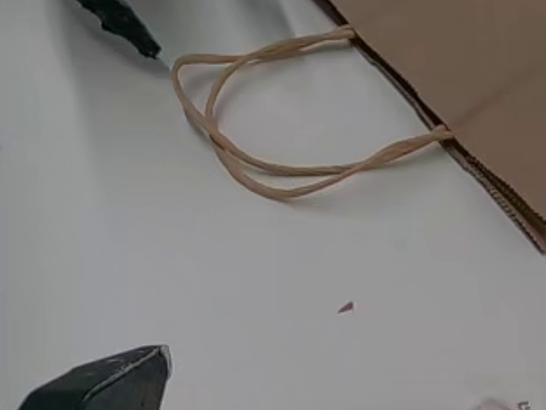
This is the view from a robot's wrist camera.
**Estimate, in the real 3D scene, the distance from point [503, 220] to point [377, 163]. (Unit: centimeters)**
Approx. 5.7cm.

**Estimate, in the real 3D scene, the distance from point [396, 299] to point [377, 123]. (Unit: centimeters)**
Approx. 8.9cm.

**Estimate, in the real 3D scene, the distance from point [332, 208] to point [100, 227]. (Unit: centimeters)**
Approx. 8.9cm.

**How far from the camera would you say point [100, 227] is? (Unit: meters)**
Approx. 0.268m.

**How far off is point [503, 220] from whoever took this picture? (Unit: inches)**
Approx. 10.9in.

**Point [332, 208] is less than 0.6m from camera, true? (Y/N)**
Y.

